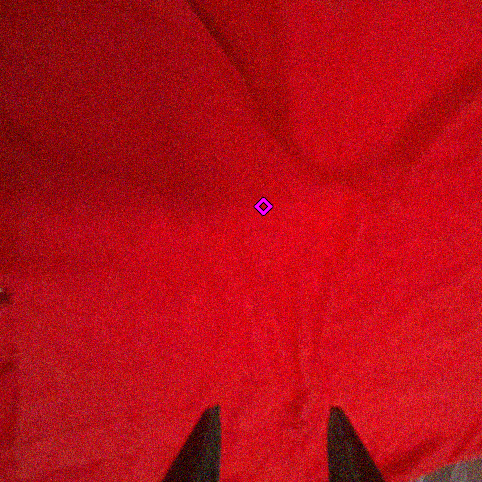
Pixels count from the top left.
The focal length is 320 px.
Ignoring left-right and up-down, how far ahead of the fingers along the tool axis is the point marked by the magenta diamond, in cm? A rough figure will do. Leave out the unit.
11
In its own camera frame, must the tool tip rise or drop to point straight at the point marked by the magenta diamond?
up
